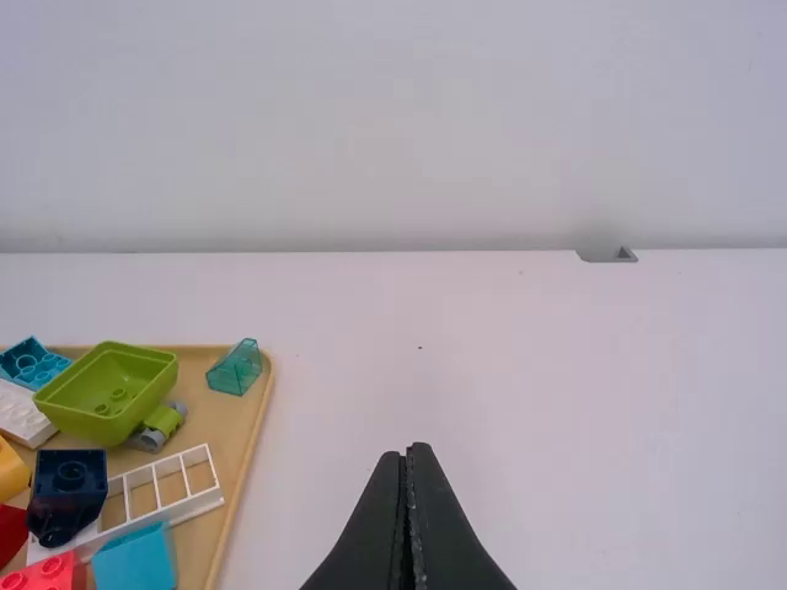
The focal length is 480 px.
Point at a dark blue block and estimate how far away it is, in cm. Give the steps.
Location: (69, 484)
Endpoints: (67, 450), (67, 541)
Size in pixels = 541 - 450 = 91 px
True size: about 4.6 cm
Distance from the camera = focal length * true size / size in pixels = 480 * 4.6 / 91 = 24.3 cm
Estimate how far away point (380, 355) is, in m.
0.411
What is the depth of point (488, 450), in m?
0.329
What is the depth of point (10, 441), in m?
0.323
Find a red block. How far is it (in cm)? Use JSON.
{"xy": [62, 572], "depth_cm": 23.6}
